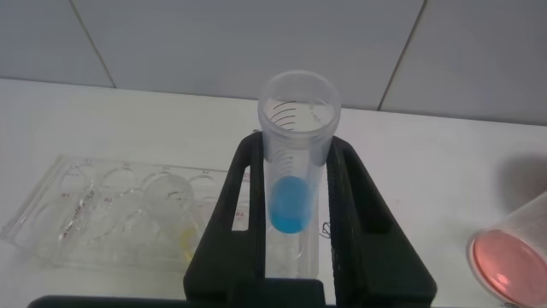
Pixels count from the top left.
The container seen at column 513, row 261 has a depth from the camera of 27.0 cm.
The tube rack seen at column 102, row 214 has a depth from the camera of 28.3 cm.
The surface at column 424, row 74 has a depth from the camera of 35.2 cm.
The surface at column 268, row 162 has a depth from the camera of 12.3 cm.
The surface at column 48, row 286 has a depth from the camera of 25.0 cm.
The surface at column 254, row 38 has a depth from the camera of 33.8 cm.
